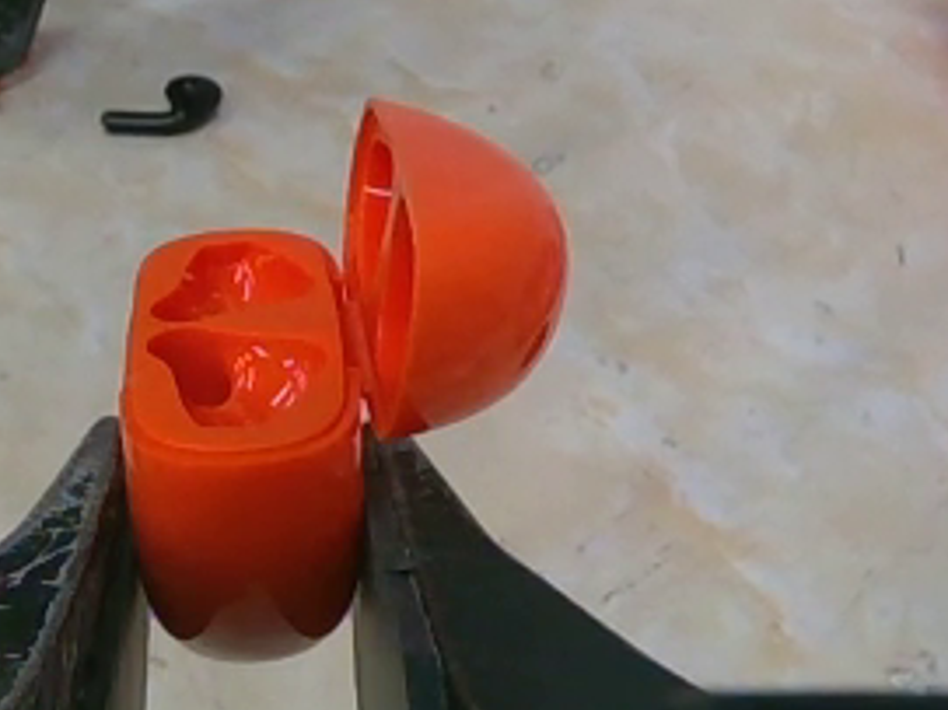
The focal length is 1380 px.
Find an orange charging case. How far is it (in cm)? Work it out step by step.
Location: (264, 344)
Edge pixels: (144, 572), (473, 133)
Size in pixels = √((473 - 144)² + (572 - 133)²) = 549 px
Physical size ≈ 4.9 cm
Depth = focal length × physical size / size in pixels = 1380 × 4.9 / 549 = 12.3 cm
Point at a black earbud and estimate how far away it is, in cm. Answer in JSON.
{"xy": [194, 96], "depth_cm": 36.5}
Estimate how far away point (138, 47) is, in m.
0.389
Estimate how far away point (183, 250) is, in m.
0.144
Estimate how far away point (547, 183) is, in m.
0.355
